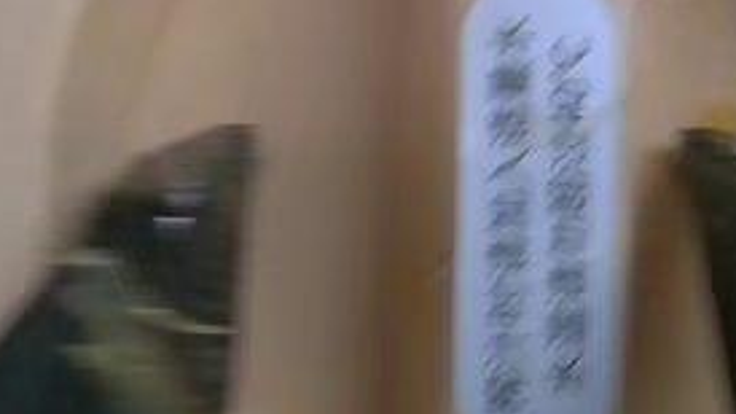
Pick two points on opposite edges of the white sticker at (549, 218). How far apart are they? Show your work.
Real size ≈ 1.3 cm
Endpoints: (458, 217), (614, 220)
Apparent size = sqrt((614 - 458)^2 + (220 - 217)^2) = 156 px
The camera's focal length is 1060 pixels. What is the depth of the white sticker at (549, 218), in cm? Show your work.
Depth = focal length * real size / apparent size = 1060 * 1.3 / 156 = 8.8 cm
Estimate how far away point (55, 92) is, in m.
0.097
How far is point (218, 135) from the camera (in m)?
0.102
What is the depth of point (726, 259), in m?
0.093
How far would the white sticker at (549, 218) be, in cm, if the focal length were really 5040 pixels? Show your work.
Depth = focal length * real size / apparent size = 5040 * 1.3 / 156 = 42.0 cm
